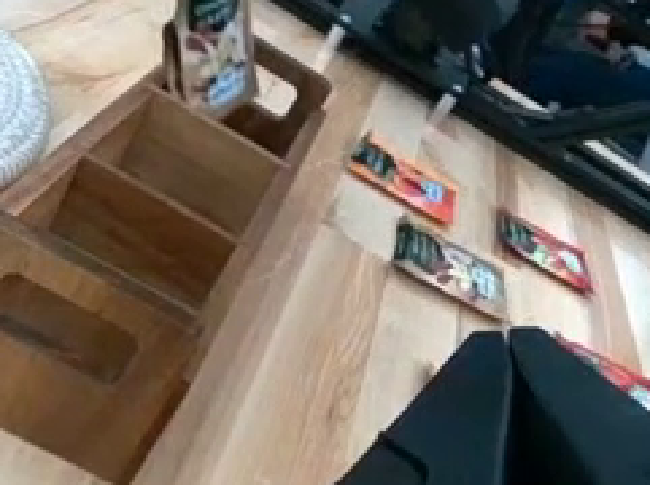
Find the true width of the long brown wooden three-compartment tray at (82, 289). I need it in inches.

3.1 inches

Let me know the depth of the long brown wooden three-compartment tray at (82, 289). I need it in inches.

9.3 inches

